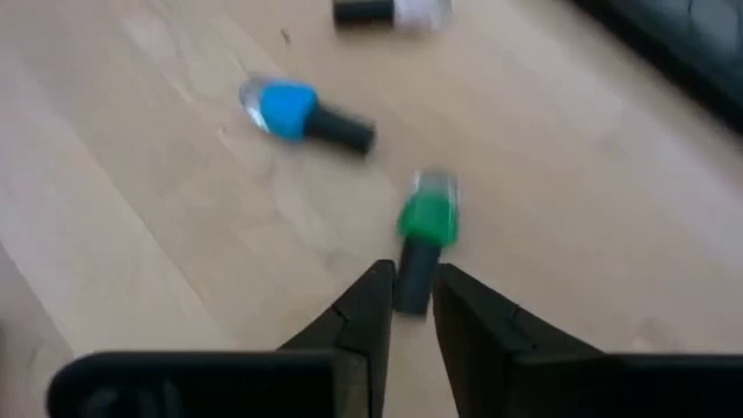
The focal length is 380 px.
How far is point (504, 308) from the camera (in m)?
0.074
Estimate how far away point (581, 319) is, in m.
0.161
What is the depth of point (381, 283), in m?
0.086
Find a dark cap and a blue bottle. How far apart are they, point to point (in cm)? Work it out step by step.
Dark cap: pixel (333, 127), depth: about 16.7 cm
Blue bottle: pixel (285, 108), depth: about 16.7 cm
Offset in the image plane: about 2.3 cm
Depth offset = 16.7 - 16.7 = 0.0 cm
Total distance = sqrt(offset in the image plane^2 + depth offset^2) = sqrt(2.3^2 + 0.0^2) = 2.3 cm
